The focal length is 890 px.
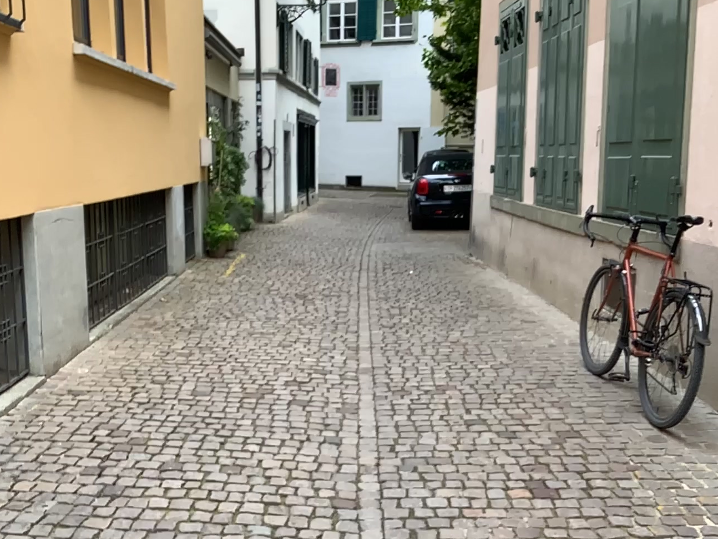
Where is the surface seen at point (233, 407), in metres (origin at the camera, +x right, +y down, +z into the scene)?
(-0.70, 0.77, 4.94)

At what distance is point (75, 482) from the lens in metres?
3.77

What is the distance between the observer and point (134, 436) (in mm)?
4390

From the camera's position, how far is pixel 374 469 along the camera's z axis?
13.4 ft

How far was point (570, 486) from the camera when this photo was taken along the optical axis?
3867mm

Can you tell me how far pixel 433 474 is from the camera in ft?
13.2

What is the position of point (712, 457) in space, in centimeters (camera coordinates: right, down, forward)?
(162, 86, 418)

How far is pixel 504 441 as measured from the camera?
4.48 metres

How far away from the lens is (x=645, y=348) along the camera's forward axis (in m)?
4.76

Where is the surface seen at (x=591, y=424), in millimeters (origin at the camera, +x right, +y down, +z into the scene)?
(1212, 810, 4725)

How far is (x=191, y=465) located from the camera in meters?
4.03

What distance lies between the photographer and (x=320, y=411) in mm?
4923
